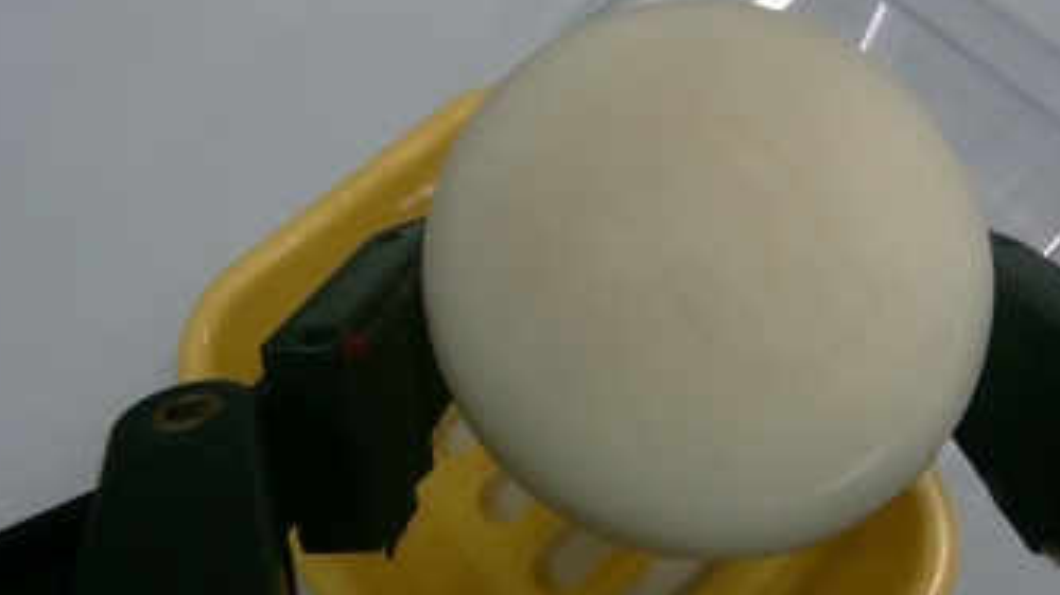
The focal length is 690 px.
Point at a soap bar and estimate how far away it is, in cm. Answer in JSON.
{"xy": [711, 272], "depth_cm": 6.8}
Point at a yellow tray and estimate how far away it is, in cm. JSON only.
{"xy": [472, 567], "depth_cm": 14.0}
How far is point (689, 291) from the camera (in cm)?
6.8
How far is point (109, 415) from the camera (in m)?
0.16
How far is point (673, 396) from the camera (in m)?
0.07
